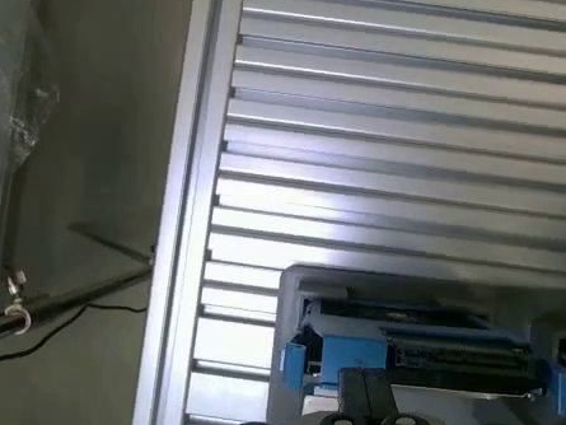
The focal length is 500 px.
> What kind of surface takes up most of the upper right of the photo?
It is a silver metallic surface made of parallel slats with grooves between them.
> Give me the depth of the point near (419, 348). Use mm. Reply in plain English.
It's 204 millimeters away.
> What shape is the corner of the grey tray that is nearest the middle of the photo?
The corner is rounded.
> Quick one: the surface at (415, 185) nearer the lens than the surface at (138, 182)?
Yes.
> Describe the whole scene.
The view looks down on a shiny, slatted metal surface with a grey tray at the lower right, holding a black part with blue pieces. Part of a dark gripper shows at the bottom edge. On the left, beyond the metal edge, there is a greyish-brown area with a dark bar, a thin black cable and some clear plastic.
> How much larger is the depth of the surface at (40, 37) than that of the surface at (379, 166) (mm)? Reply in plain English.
Roughly 804 millimeters farther from the camera.
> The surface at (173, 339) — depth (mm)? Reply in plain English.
Looks like 377 millimeters.
